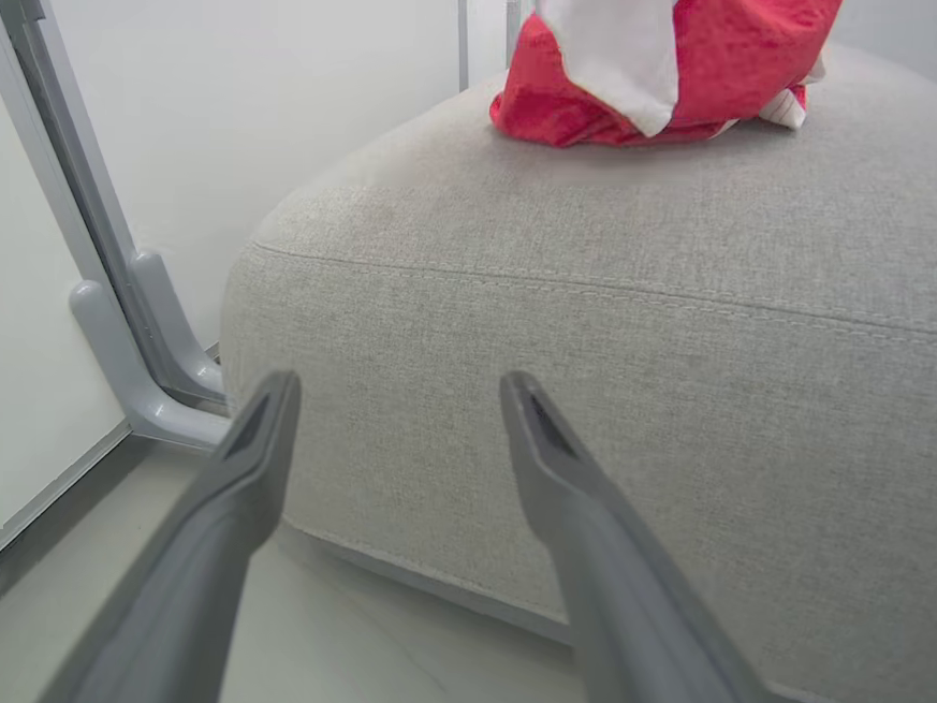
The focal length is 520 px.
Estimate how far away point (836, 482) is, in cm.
20.8
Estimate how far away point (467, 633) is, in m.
0.445
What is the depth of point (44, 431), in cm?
50.5
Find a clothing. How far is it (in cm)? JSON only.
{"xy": [738, 55], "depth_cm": 26.4}
